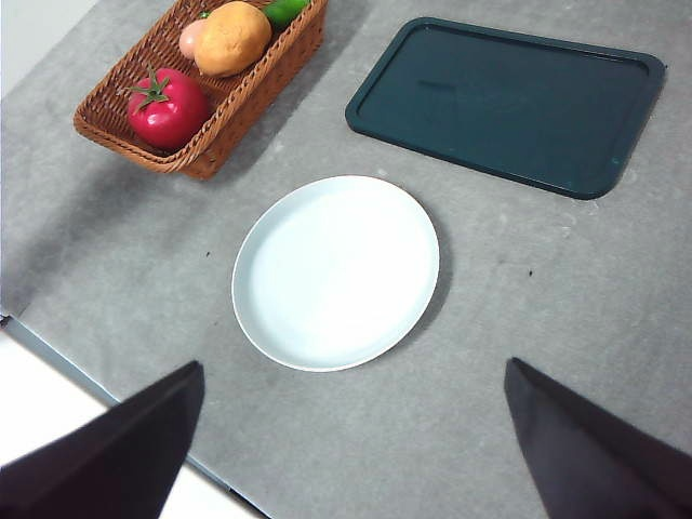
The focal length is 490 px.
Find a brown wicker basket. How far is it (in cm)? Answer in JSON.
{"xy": [239, 97], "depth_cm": 48.5}
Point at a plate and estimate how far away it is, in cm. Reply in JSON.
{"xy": [335, 270], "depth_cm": 43.1}
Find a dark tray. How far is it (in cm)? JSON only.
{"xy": [542, 112], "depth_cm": 45.0}
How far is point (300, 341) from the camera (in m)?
0.408
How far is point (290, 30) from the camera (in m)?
0.510
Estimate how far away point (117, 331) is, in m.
0.469
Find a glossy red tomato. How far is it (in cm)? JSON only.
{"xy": [167, 107], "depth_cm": 50.4}
